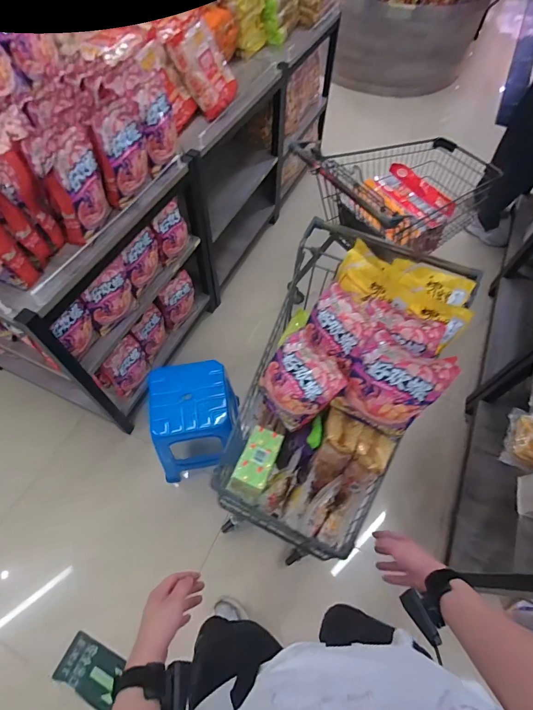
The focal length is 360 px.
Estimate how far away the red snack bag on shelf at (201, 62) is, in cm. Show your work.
Edge pixels: (180, 28), (225, 110)
True size ≈ 35.1 cm
Apparent size = √((225 − 180)² + (110 − 28)²) = 94 px
Depth = focal length × true size / apparent size = 360 × 35.1 / 94 = 134.4 cm
